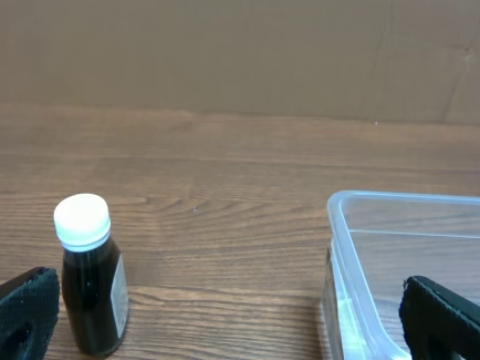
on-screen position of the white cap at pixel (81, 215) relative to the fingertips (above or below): above
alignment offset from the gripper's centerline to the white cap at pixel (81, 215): left by 85 mm, down by 46 mm
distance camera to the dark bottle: 212 mm
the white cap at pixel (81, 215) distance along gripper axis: 101 mm
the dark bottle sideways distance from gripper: left by 80 mm
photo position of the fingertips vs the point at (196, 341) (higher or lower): higher
